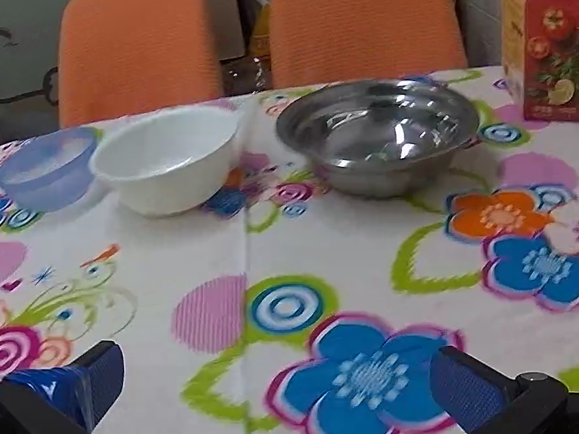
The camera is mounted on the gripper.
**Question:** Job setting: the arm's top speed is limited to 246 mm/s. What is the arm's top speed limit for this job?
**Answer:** 246 mm/s

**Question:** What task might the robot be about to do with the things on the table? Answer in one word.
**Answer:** Stacking

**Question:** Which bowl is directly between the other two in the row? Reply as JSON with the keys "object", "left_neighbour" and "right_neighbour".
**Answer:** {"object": "white bowl", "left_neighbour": "blue bowl", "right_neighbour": "metal bowl"}

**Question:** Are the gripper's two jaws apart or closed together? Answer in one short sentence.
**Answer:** The two jaws are apart.

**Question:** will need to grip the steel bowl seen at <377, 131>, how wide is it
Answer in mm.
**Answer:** Just about 128 millimeters.

